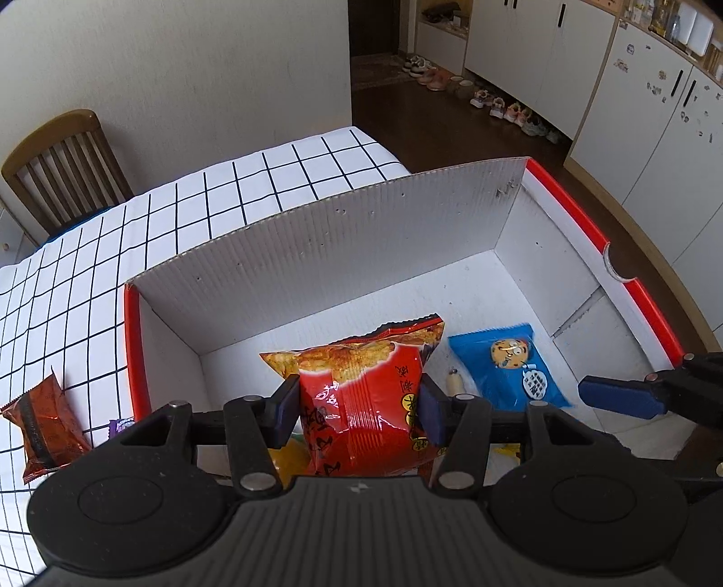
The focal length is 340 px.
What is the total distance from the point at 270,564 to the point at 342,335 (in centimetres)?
20.6

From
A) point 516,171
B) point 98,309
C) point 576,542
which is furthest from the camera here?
point 98,309

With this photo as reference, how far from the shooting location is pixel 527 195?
0.696 ft

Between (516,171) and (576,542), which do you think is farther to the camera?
(516,171)

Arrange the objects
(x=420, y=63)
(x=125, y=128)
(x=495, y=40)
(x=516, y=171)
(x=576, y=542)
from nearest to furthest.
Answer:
(x=576, y=542) → (x=516, y=171) → (x=125, y=128) → (x=495, y=40) → (x=420, y=63)

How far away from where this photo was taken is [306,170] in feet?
1.123

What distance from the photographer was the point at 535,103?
1428mm

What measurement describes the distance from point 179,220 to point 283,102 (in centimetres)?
80.3

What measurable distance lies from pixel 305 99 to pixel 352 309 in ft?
3.126

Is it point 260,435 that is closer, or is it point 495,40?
point 260,435

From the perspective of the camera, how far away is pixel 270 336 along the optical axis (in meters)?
0.243

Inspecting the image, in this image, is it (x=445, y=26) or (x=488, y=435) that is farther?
(x=445, y=26)

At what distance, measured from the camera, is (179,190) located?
336mm

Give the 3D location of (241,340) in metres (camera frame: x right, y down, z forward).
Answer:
(-0.086, 0.029, 0.240)

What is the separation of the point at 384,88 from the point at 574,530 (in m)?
2.344

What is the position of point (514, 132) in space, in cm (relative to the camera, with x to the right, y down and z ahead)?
(91.1, -98.5, 164.1)

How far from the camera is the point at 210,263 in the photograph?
0.556ft

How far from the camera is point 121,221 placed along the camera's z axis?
318mm

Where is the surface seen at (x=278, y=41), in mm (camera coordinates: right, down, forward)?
(-225, -733, 728)

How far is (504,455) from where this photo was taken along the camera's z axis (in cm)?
19.3

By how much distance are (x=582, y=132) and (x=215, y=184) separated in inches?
67.27

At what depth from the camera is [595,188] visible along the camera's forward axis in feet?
4.359

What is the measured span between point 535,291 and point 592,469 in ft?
0.697
